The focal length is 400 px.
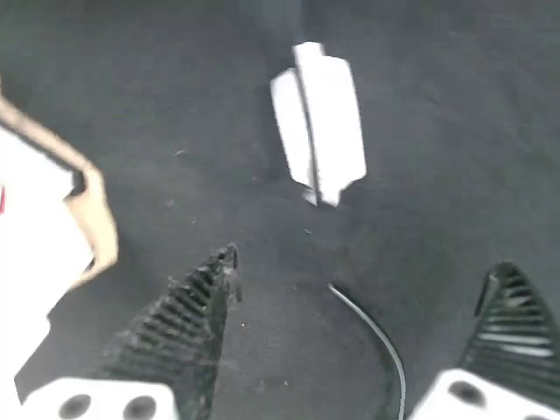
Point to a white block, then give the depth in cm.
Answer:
[319, 122], 18.7 cm

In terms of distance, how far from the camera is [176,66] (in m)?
0.180

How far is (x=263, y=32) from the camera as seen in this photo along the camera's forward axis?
0.171 metres

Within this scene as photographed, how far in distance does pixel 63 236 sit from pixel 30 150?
0.052 meters

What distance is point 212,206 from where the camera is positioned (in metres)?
0.212

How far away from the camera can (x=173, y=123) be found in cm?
19.2

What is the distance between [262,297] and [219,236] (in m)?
0.048

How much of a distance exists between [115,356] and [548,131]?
0.655ft

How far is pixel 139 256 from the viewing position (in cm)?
23.0

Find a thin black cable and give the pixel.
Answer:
(380,332)

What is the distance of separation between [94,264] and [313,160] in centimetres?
14.3

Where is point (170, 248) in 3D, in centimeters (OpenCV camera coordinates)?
(-6.0, 2.5, 22.6)

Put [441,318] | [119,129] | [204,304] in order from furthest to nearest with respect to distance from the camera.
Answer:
1. [441,318]
2. [119,129]
3. [204,304]

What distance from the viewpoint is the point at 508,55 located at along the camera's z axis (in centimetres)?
17.0

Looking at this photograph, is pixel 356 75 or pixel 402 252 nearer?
pixel 356 75

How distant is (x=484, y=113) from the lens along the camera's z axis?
0.596ft

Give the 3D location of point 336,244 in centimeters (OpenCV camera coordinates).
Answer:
(3.4, 2.2, 21.9)

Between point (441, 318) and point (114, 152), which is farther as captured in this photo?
point (441, 318)

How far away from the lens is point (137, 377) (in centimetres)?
8.0
